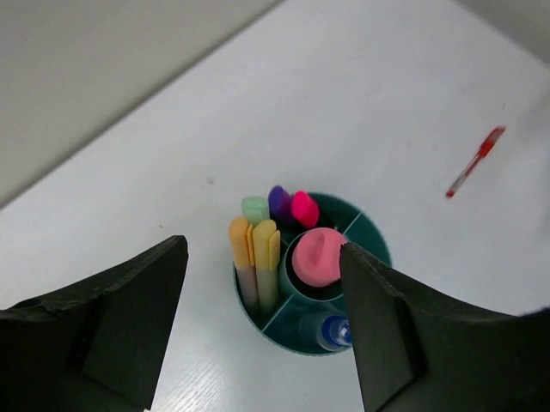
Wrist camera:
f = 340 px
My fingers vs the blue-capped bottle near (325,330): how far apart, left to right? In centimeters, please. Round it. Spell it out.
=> Right by five centimetres.
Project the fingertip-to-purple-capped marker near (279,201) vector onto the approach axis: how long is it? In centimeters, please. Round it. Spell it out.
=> Eleven centimetres.
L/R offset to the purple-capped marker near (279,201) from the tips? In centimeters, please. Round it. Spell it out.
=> Right by one centimetre.
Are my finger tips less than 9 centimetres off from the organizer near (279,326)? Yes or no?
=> No.
